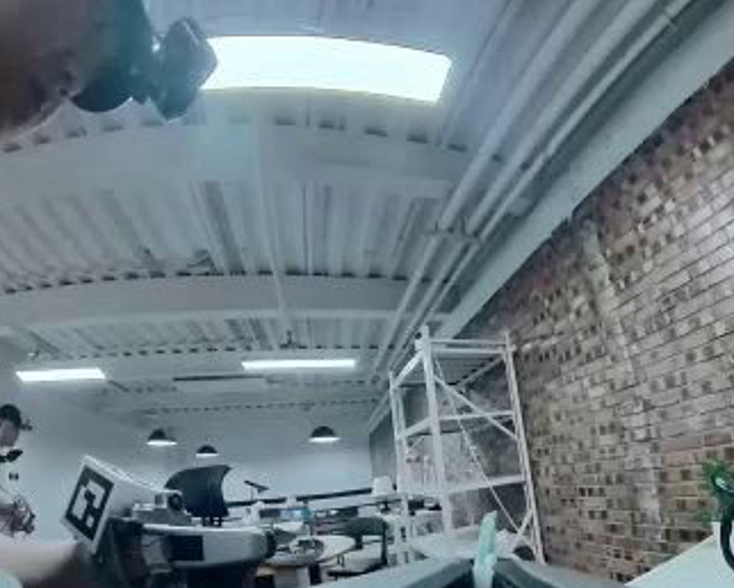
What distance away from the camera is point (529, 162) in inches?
71.86

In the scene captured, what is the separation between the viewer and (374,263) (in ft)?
10.99

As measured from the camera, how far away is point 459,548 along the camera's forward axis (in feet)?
5.58

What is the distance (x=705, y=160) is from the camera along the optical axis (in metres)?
0.89

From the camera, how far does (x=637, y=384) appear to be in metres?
1.08

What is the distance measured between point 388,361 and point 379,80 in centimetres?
366.5

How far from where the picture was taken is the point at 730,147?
78.5cm

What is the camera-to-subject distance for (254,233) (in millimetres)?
2955

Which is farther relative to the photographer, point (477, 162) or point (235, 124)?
point (235, 124)

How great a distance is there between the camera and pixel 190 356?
5001 mm

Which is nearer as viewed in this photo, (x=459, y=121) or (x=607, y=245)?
(x=607, y=245)

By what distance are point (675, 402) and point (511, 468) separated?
1418 millimetres

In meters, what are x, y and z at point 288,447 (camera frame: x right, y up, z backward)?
(-1.293, -2.240, -5.062)

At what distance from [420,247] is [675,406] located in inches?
97.29

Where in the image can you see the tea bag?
(479, 557)

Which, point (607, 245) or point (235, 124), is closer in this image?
point (607, 245)

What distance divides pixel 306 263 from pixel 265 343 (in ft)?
6.58

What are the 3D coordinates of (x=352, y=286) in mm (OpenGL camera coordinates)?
(-143, 78, -3487)
